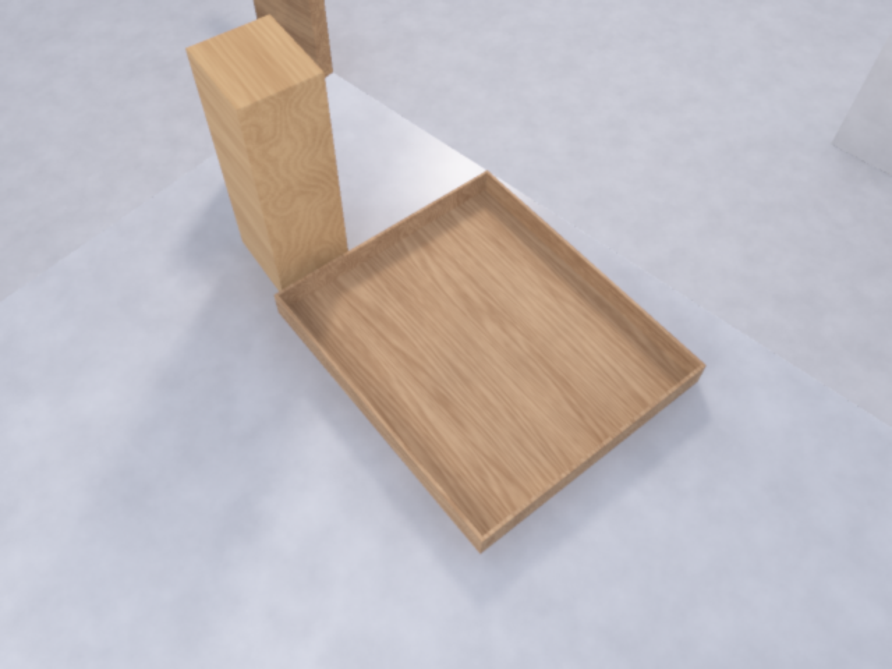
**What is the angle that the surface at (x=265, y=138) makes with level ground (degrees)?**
90 degrees

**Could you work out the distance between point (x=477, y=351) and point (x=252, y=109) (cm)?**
31.1 cm

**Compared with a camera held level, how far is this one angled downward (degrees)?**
57 degrees

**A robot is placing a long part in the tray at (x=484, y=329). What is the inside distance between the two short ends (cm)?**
31.0 cm

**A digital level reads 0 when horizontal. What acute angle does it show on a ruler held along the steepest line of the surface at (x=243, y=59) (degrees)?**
0 degrees

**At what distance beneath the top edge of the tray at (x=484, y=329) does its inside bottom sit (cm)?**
2.7 cm

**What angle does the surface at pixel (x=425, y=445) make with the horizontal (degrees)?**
0 degrees

